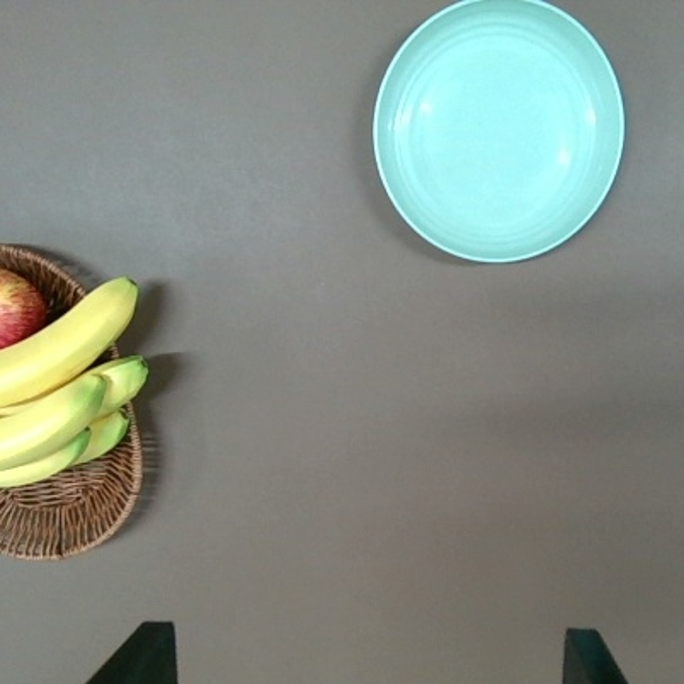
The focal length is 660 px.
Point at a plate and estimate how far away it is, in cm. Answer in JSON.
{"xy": [499, 119], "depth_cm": 53.5}
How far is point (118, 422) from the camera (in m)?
0.545
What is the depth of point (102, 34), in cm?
51.6
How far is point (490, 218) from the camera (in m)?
0.553
